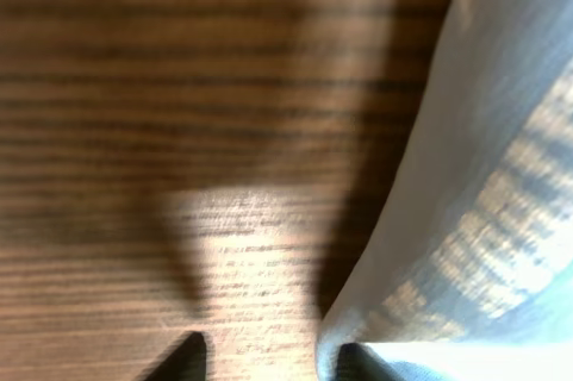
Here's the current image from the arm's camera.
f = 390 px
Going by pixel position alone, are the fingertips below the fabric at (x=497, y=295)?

Yes.

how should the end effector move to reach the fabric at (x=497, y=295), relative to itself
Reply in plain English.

0.055 m to the right, 0.013 m up and 0.005 m forward from the fingertips.

